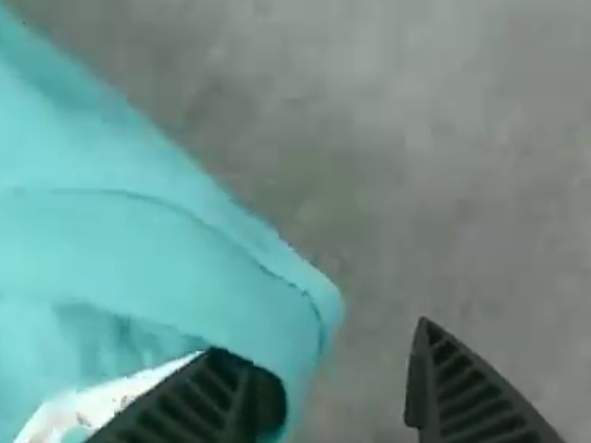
What is the distance between the camera and the spot at column 506, row 239?
[A] 45.1 cm
[B] 25.1 cm
[B] 25.1 cm
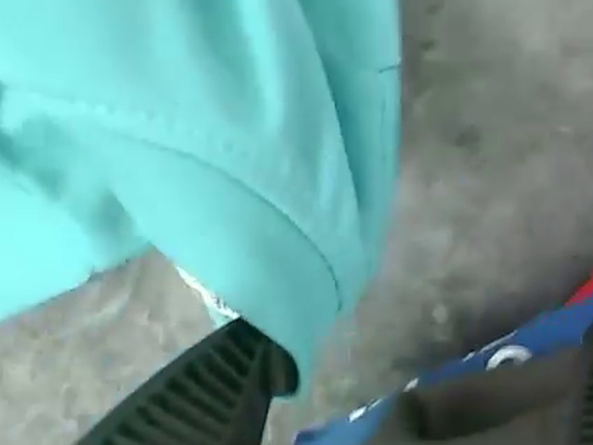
What is the distance between the camera and the spot at column 119, row 426?
[A] 6.7 cm
[B] 13.2 cm
[C] 4.7 cm
[D] 9.4 cm
[D] 9.4 cm
